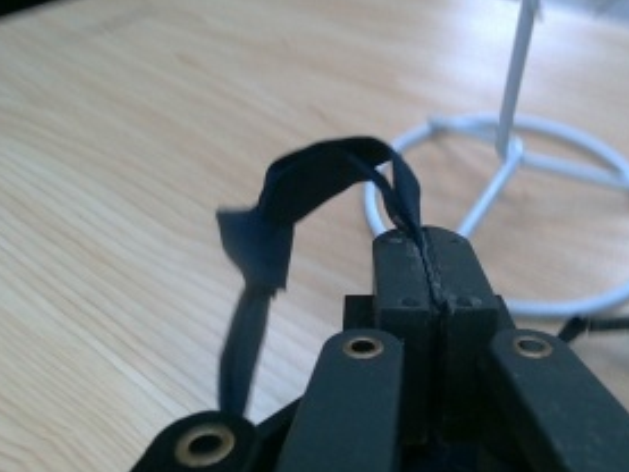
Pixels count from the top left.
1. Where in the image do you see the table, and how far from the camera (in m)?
(44, 200), 0.25 m
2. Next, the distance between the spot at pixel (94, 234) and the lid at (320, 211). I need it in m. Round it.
No lid visible.
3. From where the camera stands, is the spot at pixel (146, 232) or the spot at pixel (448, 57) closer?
The spot at pixel (146, 232).
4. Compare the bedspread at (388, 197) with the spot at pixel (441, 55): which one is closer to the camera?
Bedspread not found.
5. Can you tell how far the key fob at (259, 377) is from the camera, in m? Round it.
No key fob in view.
